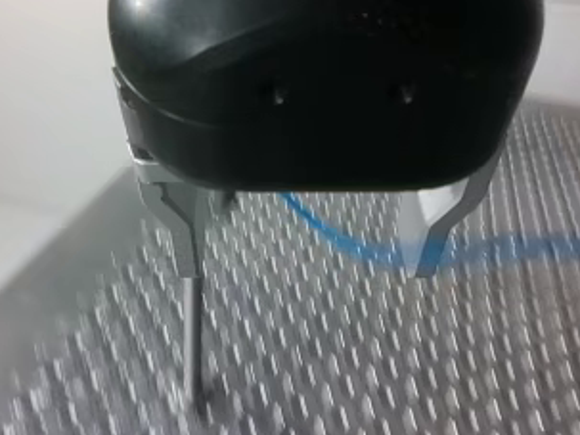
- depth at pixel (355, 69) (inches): 3.1
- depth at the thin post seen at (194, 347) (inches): 10.3
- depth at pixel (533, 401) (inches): 11.9
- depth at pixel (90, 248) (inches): 14.5
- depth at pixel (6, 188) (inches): 61.7
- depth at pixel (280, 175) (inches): 3.7
